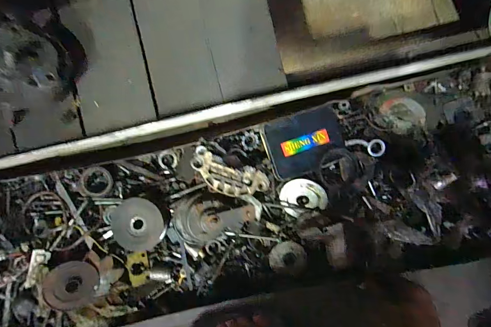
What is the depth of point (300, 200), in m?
0.467
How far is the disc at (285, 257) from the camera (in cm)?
49.0
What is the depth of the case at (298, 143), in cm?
47.5
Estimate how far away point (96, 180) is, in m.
0.460
